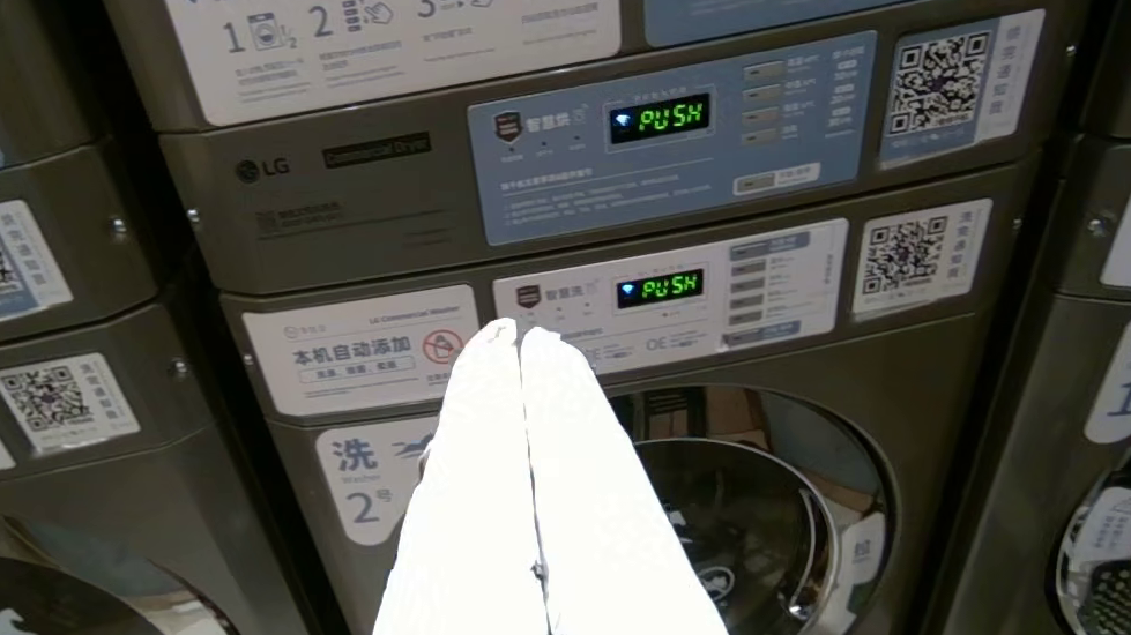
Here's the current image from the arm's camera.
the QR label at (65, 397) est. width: 10 cm
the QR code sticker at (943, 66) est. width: 7 cm
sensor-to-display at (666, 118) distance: 54 cm
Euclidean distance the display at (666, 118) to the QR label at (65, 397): 53 cm
